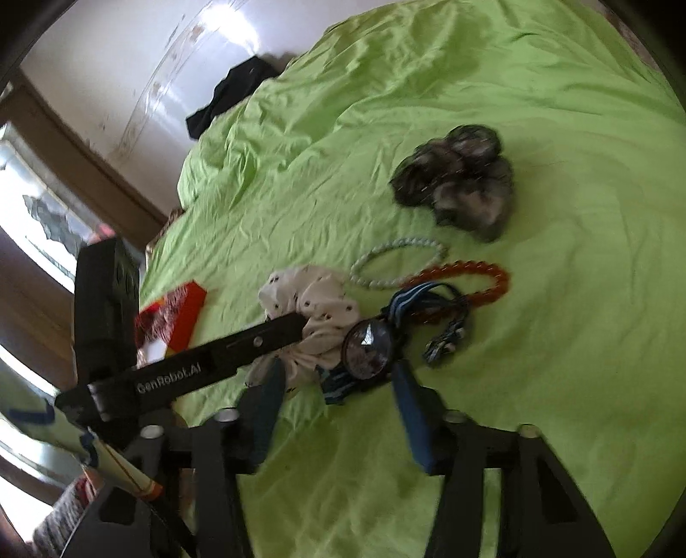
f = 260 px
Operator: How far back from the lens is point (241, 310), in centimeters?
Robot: 26.6
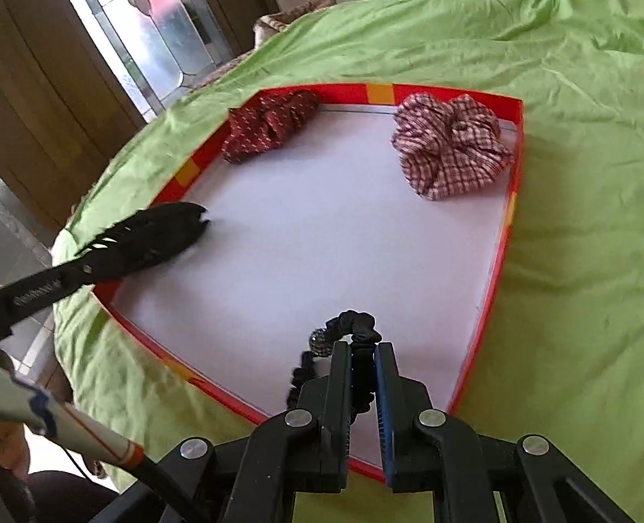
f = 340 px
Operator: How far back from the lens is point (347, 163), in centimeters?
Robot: 24.7
